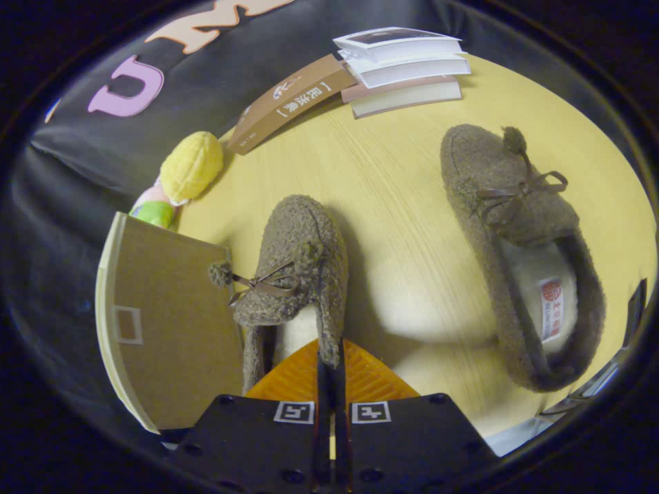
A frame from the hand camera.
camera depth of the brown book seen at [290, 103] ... 29.1 centimetres.
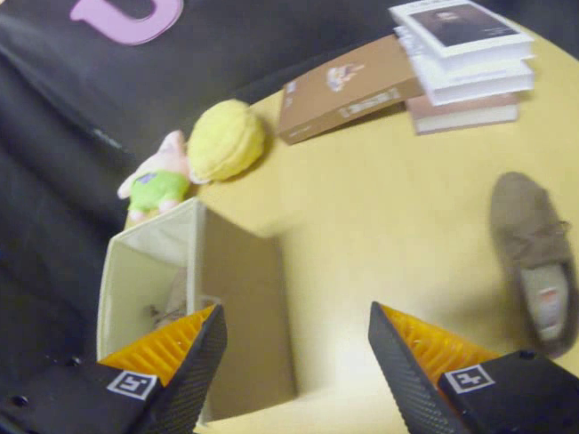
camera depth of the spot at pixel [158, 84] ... 76.4 centimetres.
